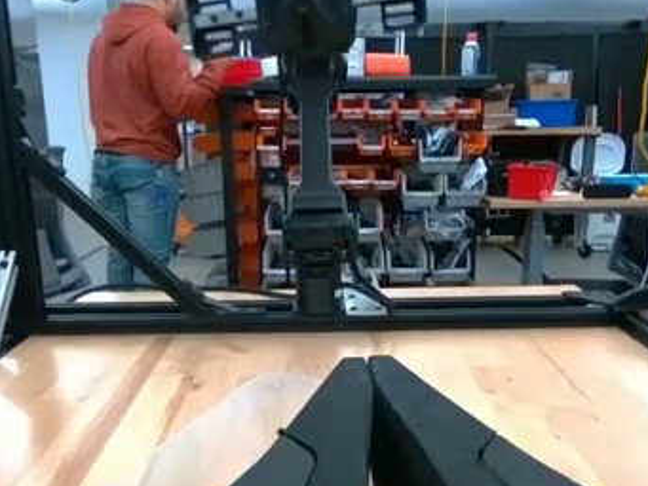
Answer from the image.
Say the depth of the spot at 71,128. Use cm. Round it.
It's roughly 488 cm from the lens.
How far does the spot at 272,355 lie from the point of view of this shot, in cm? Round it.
Somewhere near 66 cm.
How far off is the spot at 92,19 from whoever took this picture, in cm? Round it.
Its depth is about 481 cm.
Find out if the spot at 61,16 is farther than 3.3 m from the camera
Yes
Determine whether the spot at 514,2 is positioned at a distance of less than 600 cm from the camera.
Yes
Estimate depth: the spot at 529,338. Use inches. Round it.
About 28 in.
